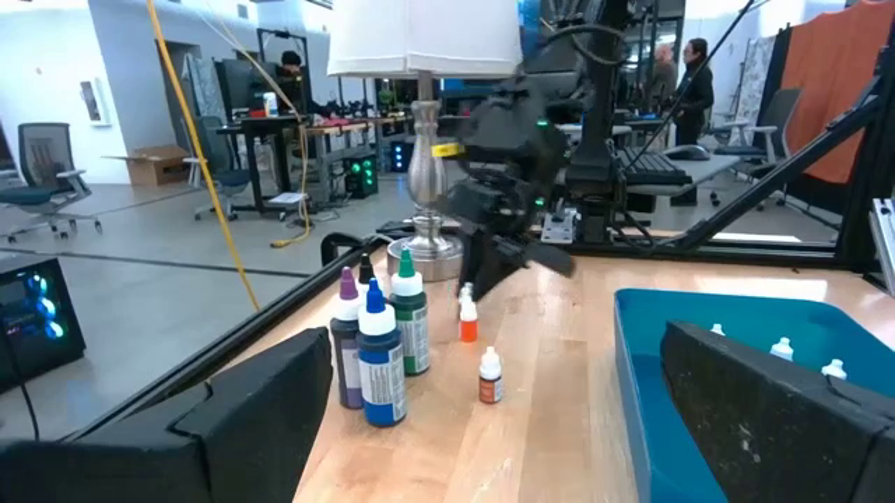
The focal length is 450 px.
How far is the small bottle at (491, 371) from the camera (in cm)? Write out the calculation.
Real span ≈ 4.6 cm
Endpoints: (491, 347), (491, 403)
Apparent span = 403 - 347 = 56 px
Depth = focal length · real span / apparent span = 450 · 4.6 / 56 = 37.0 cm
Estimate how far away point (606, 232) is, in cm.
72.8
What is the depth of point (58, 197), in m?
3.66
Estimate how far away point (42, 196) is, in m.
3.56
